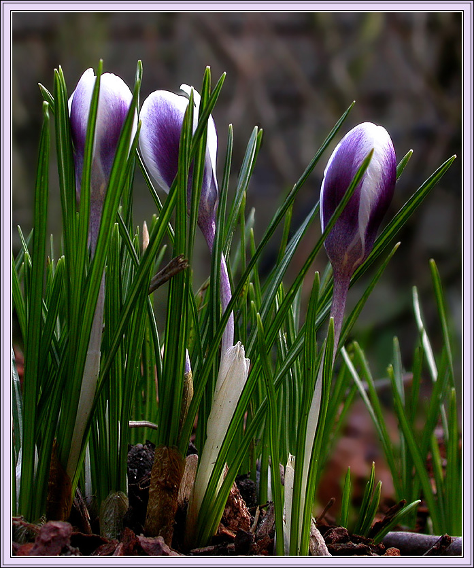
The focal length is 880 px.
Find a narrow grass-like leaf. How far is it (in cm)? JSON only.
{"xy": [35, 323], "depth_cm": 21.2}
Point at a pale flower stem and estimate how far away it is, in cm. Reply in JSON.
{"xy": [317, 393], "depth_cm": 20.9}
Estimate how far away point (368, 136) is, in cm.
19.7
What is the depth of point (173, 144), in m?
0.21
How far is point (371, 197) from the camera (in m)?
0.20
